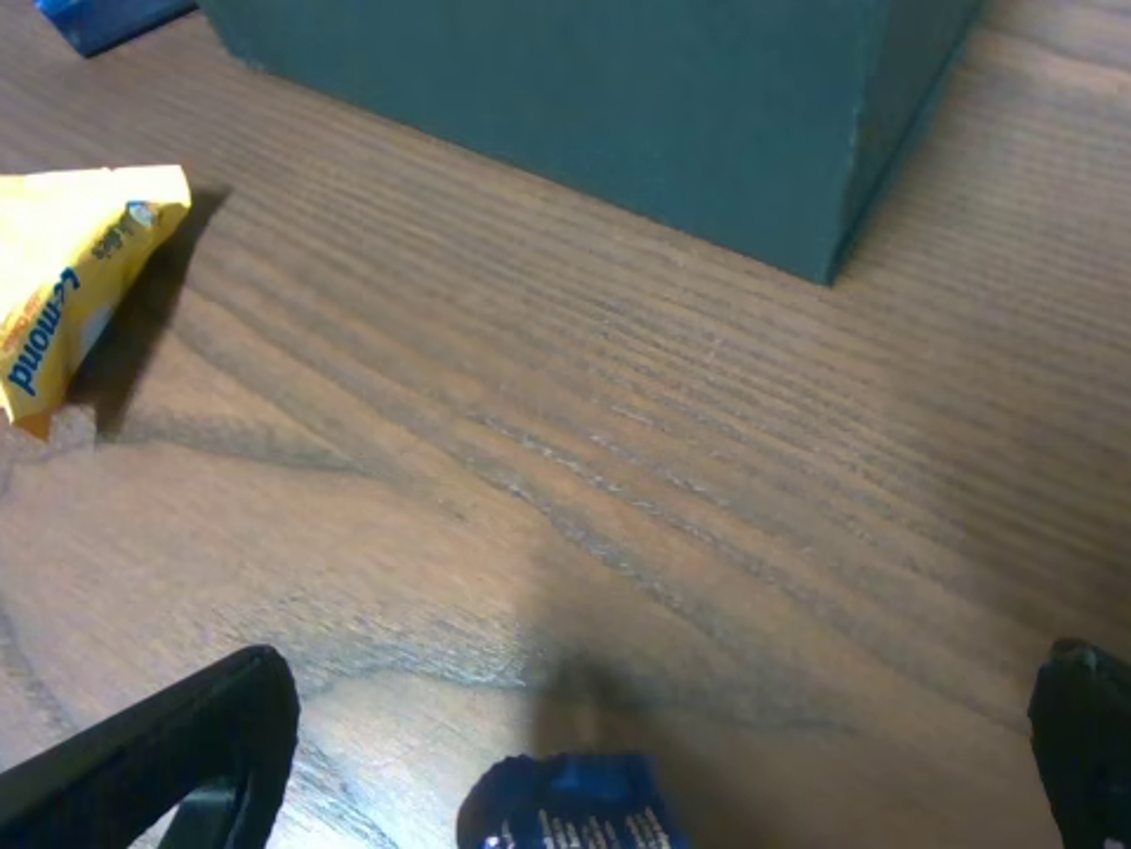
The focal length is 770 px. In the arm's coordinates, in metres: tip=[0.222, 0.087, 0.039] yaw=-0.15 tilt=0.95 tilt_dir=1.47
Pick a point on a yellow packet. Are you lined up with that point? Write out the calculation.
Yellow packet: at (34, 246)
Spot straight below the gripper: (676, 751)
Gap right in the picture ~ -0.147 m
Gap up in the picture ~ 0.104 m
Picture right, in the arm's axes = (cos(yaw), sin(yaw)) = (cos(-0.15), sin(-0.15)) = (0.989, -0.149)
Picture up, in the arm's axes = (-sin(yaw), cos(yaw)) = (0.149, 0.989)
Move = gap right * picture right + gap up * picture up = -0.147 * (0.989, -0.149) + 0.104 * (0.149, 0.989) = (-0.130, 0.125) m
Goal = tip + move = (0.222, 0.087) + (-0.130, 0.125) = (0.092, 0.212) m
Length of the move = sqrt((-0.130)**2 + 0.125**2) = 0.180 m
Lined up (within 0.02 m)? 0.180 >= 0.02, so no
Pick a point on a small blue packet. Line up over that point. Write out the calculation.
Small blue packet: at (566, 800)
Spot straight below the gripper: (676, 751)
Gap right in the picture ~ -0.016 m
Gap up in the picture ~ -0.009 m
Picture right, in the arm's axes = (cos(yaw), sin(yaw)) = (cos(-0.15), sin(-0.15)) = (0.989, -0.149)
Picture up, in the arm's axes = (-sin(yaw), cos(yaw)) = (0.149, 0.989)
Move = gap right * picture right + gap up * picture up = -0.016 * (0.989, -0.149) + (-0.009) * (0.149, 0.989) = (-0.017, -0.007) m
Goal = tip + move = (0.222, 0.087) + (-0.017, -0.007) = (0.205, 0.080) m
Length of the move = sqrt((-0.017)**2 + (-0.007)**2) = 0.018 m
Already lined up (within 0.02 m)? 0.018 < 0.02, so yes
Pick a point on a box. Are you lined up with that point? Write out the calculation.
Box: at (724, 114)
Spot straight below the gripper: (676, 751)
Gap right in the picture ~ 0.012 m
Gap up in the picture ~ 0.114 m
Picture right, in the arm's axes = (cos(yaw), sin(yaw)) = (cos(-0.15), sin(-0.15)) = (0.989, -0.149)
Picture up, in the arm's axes = (-sin(yaw), cos(yaw)) = (0.149, 0.989)
Move = gap right * picture right + gap up * picture up = 0.012 * (0.989, -0.149) + 0.114 * (0.149, 0.989) = (0.029, 0.111) m
Goal = tip + move = (0.222, 0.087) + (0.029, 0.111) = (0.251, 0.198) m
Length of the move = sqrt(0.029**2 + 0.111**2) = 0.115 m
Lined up (within 0.02 m)? 0.115 >= 0.02, so no
